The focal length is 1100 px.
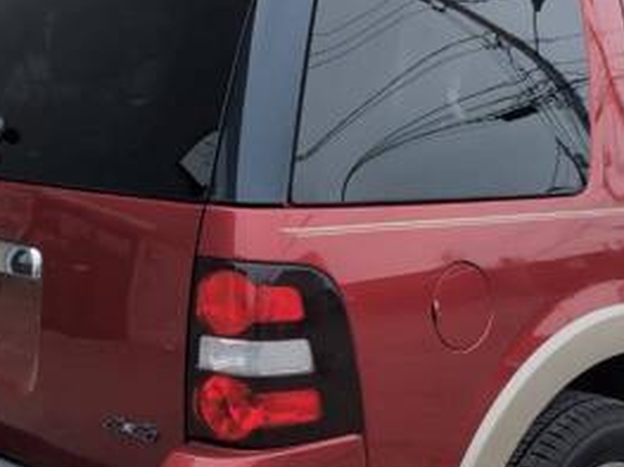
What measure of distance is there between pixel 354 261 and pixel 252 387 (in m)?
0.31

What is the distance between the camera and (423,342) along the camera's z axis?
7.24 ft

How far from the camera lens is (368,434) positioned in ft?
7.03

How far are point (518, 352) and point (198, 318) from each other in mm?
737

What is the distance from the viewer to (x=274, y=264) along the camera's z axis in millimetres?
2046

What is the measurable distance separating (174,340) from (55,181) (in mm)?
487

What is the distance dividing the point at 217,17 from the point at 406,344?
2.43 ft

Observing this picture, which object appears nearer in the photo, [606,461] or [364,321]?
[364,321]

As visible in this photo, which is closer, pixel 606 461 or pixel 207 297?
pixel 207 297

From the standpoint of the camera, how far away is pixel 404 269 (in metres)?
2.18

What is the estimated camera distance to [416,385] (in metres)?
2.20

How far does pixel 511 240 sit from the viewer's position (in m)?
2.39

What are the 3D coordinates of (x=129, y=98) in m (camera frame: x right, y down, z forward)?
(-0.37, -0.27, 2.36)

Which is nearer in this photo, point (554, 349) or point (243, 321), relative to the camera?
point (243, 321)

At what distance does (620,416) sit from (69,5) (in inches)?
63.0

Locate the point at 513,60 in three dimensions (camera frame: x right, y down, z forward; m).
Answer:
(0.47, -0.40, 2.58)

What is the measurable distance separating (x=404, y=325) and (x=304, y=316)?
225 millimetres

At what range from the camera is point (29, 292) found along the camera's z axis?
7.92 feet

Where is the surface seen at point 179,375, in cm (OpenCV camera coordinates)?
(-25, 27, 211)

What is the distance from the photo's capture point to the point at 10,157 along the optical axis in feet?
8.28

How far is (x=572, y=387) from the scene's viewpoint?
8.95 feet
